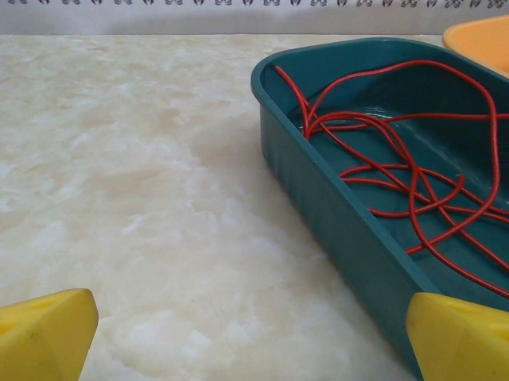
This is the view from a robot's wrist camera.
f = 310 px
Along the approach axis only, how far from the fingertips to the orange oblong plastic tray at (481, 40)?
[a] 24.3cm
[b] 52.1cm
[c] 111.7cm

[a] 24.3cm

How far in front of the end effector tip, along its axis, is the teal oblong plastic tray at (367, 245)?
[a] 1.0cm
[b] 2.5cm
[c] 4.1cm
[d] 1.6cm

[c] 4.1cm

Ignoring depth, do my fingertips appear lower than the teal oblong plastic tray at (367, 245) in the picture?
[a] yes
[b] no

[a] yes

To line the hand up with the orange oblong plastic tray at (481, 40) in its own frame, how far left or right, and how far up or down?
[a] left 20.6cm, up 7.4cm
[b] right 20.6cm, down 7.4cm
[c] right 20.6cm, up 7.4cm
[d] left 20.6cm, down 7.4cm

[c] right 20.6cm, up 7.4cm

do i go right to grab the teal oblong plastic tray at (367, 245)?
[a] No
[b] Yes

[b] Yes

